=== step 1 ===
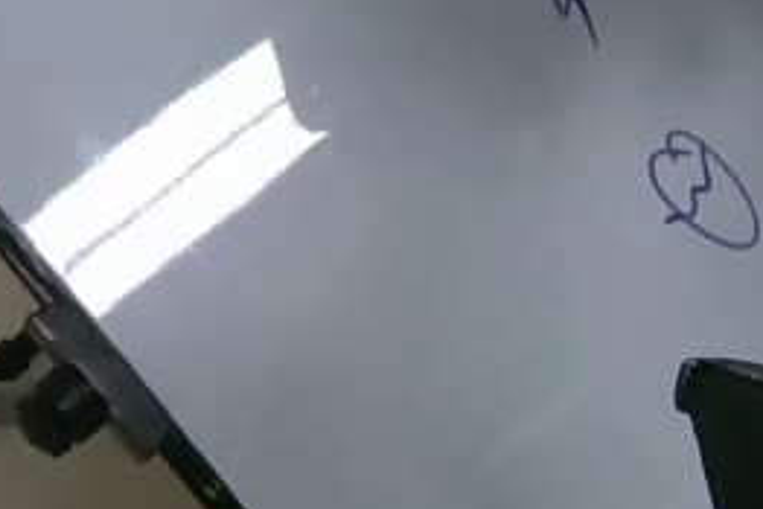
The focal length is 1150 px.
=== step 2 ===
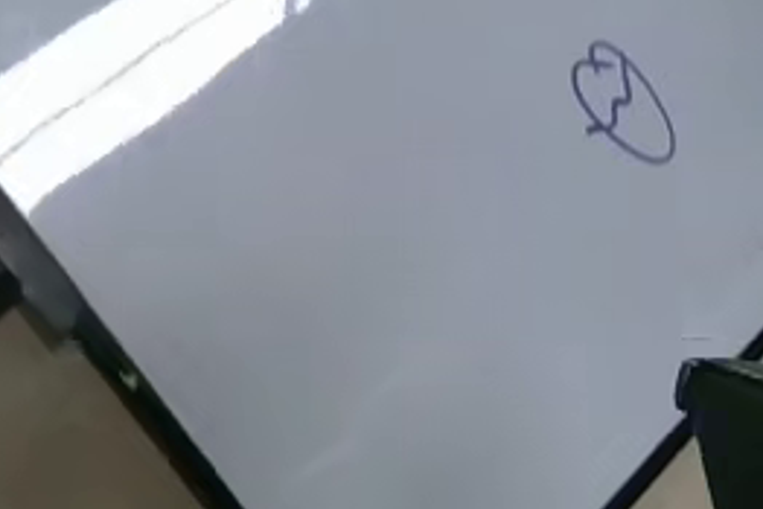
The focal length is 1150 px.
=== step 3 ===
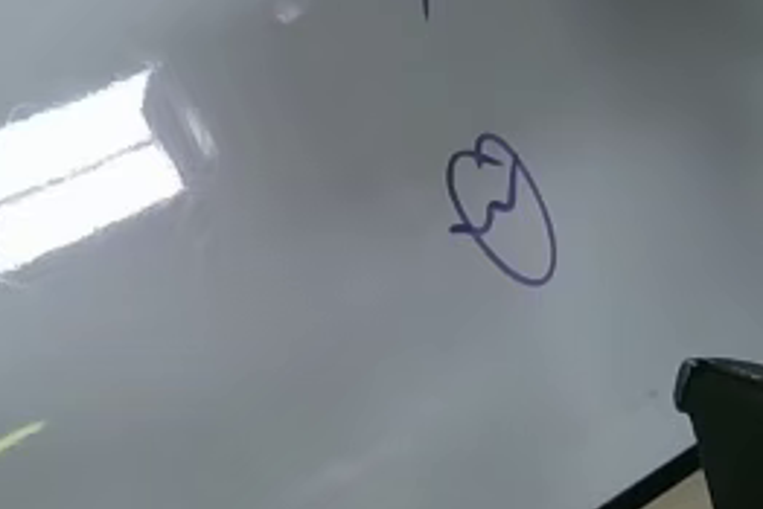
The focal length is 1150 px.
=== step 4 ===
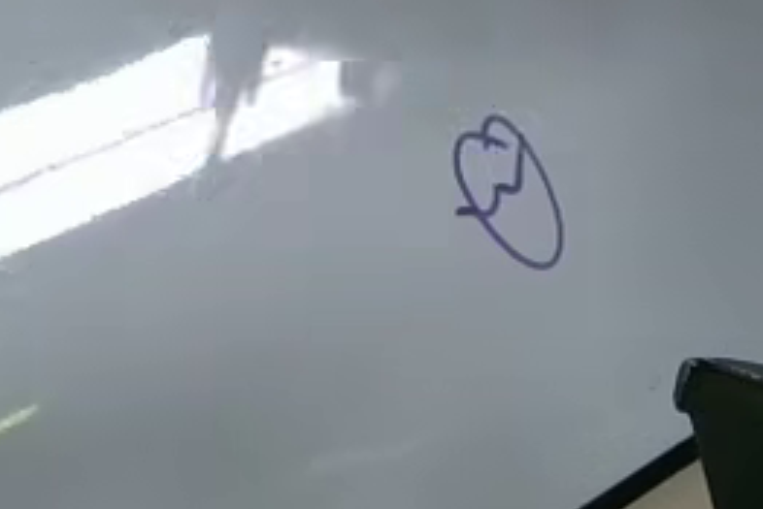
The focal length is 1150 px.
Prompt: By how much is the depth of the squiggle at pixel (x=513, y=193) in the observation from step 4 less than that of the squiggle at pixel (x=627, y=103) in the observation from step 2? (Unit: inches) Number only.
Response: 1.3

